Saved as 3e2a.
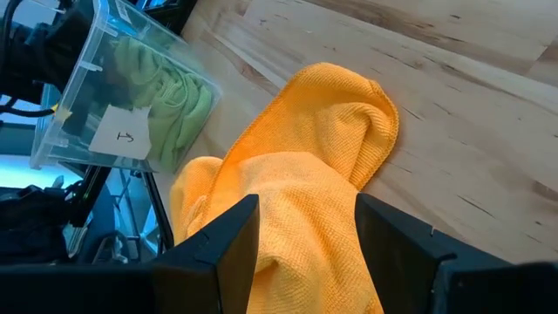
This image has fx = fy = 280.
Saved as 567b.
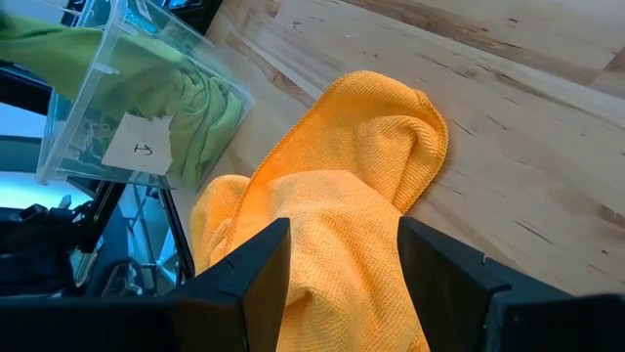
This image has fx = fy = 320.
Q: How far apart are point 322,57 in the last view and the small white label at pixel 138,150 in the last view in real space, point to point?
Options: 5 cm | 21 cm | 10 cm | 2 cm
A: 21 cm
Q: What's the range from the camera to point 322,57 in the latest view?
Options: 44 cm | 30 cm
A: 30 cm
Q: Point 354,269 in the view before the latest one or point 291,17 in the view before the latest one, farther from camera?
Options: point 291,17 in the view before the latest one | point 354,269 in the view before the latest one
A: point 291,17 in the view before the latest one
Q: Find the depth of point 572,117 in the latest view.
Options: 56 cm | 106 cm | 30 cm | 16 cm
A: 16 cm
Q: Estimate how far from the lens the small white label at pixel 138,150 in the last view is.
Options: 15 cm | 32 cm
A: 32 cm
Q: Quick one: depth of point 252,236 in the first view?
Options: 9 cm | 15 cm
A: 9 cm
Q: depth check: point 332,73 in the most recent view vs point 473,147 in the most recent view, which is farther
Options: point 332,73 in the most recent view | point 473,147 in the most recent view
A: point 332,73 in the most recent view
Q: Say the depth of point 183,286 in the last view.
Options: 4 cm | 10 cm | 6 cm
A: 6 cm
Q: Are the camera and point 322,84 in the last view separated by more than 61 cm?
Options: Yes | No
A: No
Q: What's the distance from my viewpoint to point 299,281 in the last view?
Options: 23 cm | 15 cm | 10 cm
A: 15 cm
